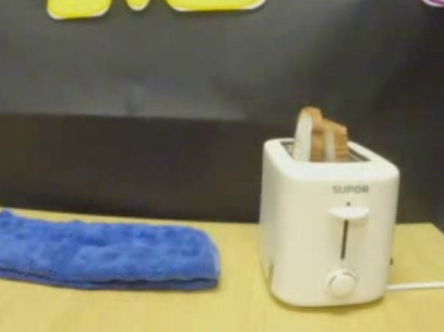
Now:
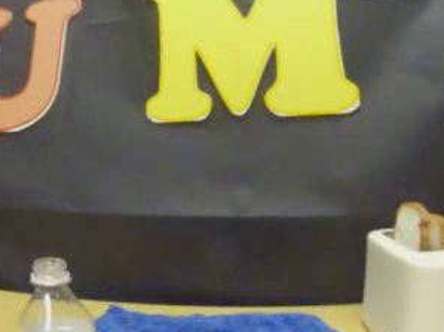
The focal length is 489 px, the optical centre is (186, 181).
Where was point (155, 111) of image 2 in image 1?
[55, 8]
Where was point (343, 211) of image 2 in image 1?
[243, 115]
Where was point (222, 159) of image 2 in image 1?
[119, 56]
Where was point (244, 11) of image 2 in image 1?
out of view
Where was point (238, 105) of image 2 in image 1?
[137, 0]
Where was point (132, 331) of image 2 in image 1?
[7, 235]
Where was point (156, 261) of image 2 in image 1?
[53, 167]
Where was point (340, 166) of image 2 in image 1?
[243, 67]
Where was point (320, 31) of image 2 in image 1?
out of view
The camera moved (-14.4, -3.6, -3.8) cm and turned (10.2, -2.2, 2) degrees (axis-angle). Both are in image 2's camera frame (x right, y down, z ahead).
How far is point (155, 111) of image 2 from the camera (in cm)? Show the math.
In image 1: (55, 8)
Lens distortion: too large to triangulate
Estimated depth ≈ 85.0 cm
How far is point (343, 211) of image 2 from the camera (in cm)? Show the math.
In image 1: (243, 115)
Lens distortion: too large to triangulate
Estimated depth ≈ 75.4 cm
